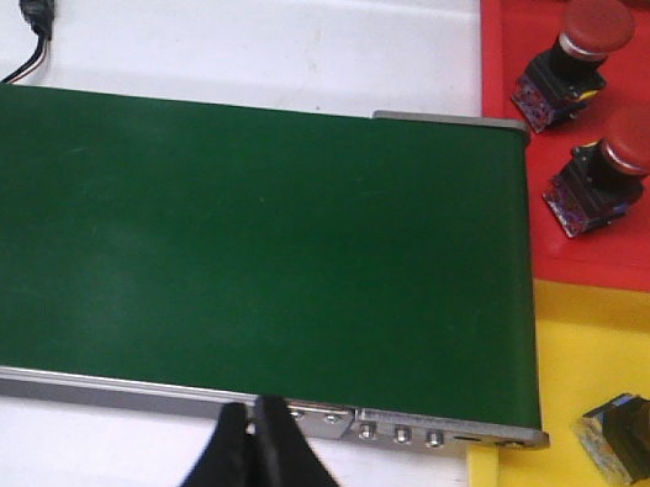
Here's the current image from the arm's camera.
- fingertips to the red button at column 598, row 25: Right 18.0 centimetres; up 8.4 centimetres; forward 25.7 centimetres.
- sideways move to the red tray at column 609, row 258: Right 20.2 centimetres.
- the red tray at column 609, row 258 forward offset from the fingertips along the gripper's axis: 23.9 centimetres.
